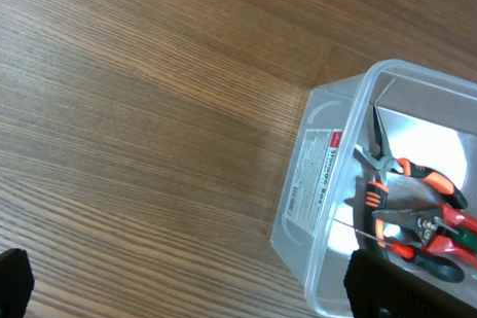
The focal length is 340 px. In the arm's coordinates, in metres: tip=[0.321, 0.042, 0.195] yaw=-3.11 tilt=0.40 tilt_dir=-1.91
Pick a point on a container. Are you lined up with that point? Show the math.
Container: pixel (450, 118)
Where the gripper would land: (156, 166)
Offset right in the image ≈ 0.307 m
Offset up in the image ≈ 0.045 m
Image right, in the arm's axes = (cos(yaw), sin(yaw)) = (cos(-3.11), sin(-3.11)) = (-1.000, -0.032)
Image up, in the arm's axes = (-sin(yaw), cos(yaw)) = (0.032, -1.000)
Move = offset right · image right + offset up · image up = 0.307 · (-1.000, -0.032) + 0.045 · (0.032, -1.000) = (-0.306, -0.055) m
New position = tip + move = (0.321, 0.042) + (-0.306, -0.055) = (0.015, -0.013) m
Distance to move = √((-0.306)² + (-0.055)²) = 0.311 m
Lined up (within 0.02 m)? 0.311 ≥ 0.02, so no
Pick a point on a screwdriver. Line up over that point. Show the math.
Screwdriver: pixel (439, 266)
Where the gripper would land: (156, 166)
Offset right in the image ≈ 0.285 m
Offset up in the image ≈ -0.104 m
Image right, in the arm's axes = (cos(yaw), sin(yaw)) = (cos(-3.11), sin(-3.11)) = (-1.000, -0.032)
Image up, in the arm's axes = (-sin(yaw), cos(yaw)) = (0.032, -1.000)
Move = offset right · image right + offset up · image up = 0.285 · (-1.000, -0.032) + (-0.104) · (0.032, -1.000) = (-0.288, 0.095) m
New position = tip + move = (0.321, 0.042) + (-0.288, 0.095) = (0.033, 0.137) m
Distance to move = √((-0.288)² + 0.095²) = 0.303 m
Already lined up (within 0.02 m)? 0.303 ≥ 0.02, so no
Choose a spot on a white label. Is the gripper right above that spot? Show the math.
White label: pixel (318, 152)
Where the gripper would land: (156, 166)
Offset right in the image ≈ 0.125 m
Offset up in the image ≈ 0.017 m
Image right, in the arm's axes = (cos(yaw), sin(yaw)) = (cos(-3.11), sin(-3.11)) = (-1.000, -0.032)
Image up, in the arm's axes = (-sin(yaw), cos(yaw)) = (0.032, -1.000)
Move = offset right · image right + offset up · image up = 0.125 · (-1.000, -0.032) + 0.017 · (0.032, -1.000) = (-0.124, -0.021) m
New position = tip + move = (0.321, 0.042) + (-0.124, -0.021) = (0.197, 0.021) m
Distance to move = √((-0.124)² + (-0.021)²) = 0.126 m
Lined up (within 0.02 m)? 0.126 ≥ 0.02, so no
